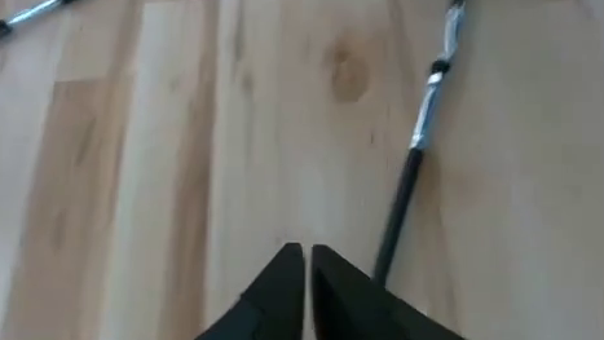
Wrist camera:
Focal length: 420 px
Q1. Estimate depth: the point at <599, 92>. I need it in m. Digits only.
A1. 0.197

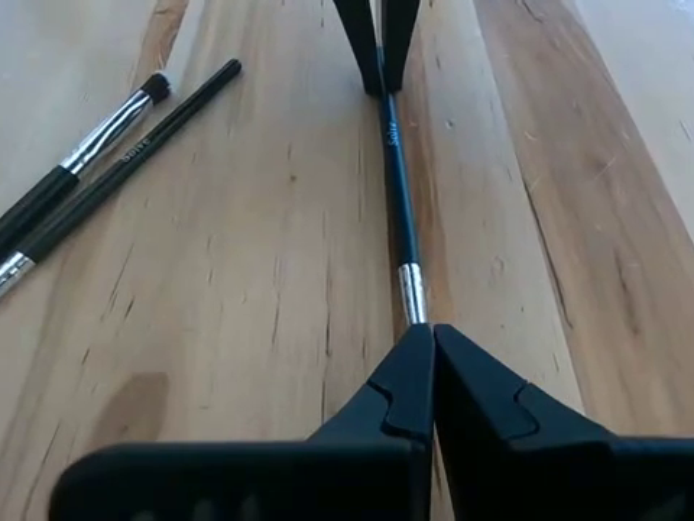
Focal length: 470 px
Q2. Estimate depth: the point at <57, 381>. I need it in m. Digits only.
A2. 0.126

